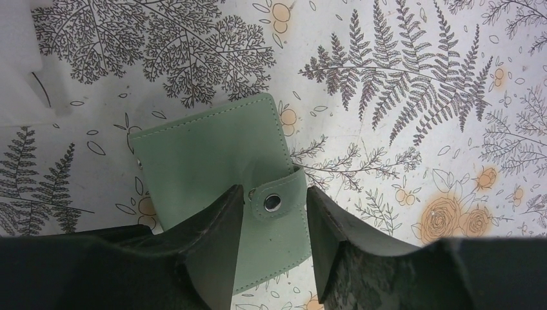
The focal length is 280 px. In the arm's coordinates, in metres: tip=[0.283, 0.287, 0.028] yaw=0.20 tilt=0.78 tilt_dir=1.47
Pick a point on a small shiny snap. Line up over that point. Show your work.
Small shiny snap: pixel (272, 201)
Going straight down, the gripper lands at: (273, 191)
Error right in the picture ~ 0.000 m
Error up in the picture ~ -0.006 m
Picture right, in the arm's axes = (cos(yaw), sin(yaw)) = (cos(0.20), sin(0.20)) = (0.980, 0.199)
Picture up, in the arm's axes = (-sin(yaw), cos(yaw)) = (-0.199, 0.980)
Move = error right * picture right + error up * picture up = 0.000 * (0.980, 0.199) + (-0.006) * (-0.199, 0.980) = (0.001, -0.006) m
Target = tip + move = (0.283, 0.287) + (0.001, -0.006) = (0.284, 0.281) m
Length of the move = sqrt(0.001**2 + (-0.006)**2) = 0.006 m
Lined up to begin with (within 0.02 m)? 0.006 < 0.02, so yes
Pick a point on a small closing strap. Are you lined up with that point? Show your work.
Small closing strap: pixel (288, 187)
Going straight down, the gripper lands at: (273, 191)
Error right in the picture ~ 0.008 m
Error up in the picture ~ 0.001 m
Picture right, in the arm's axes = (cos(yaw), sin(yaw)) = (cos(0.20), sin(0.20)) = (0.980, 0.199)
Picture up, in the arm's axes = (-sin(yaw), cos(yaw)) = (-0.199, 0.980)
Move = error right * picture right + error up * picture up = 0.008 * (0.980, 0.199) + 0.001 * (-0.199, 0.980) = (0.008, 0.003) m
Target = tip + move = (0.283, 0.287) + (0.008, 0.003) = (0.291, 0.290) m
Length of the move = sqrt(0.008**2 + 0.003**2) = 0.009 m
Lined up (within 0.02 m)? 0.009 < 0.02, so yes
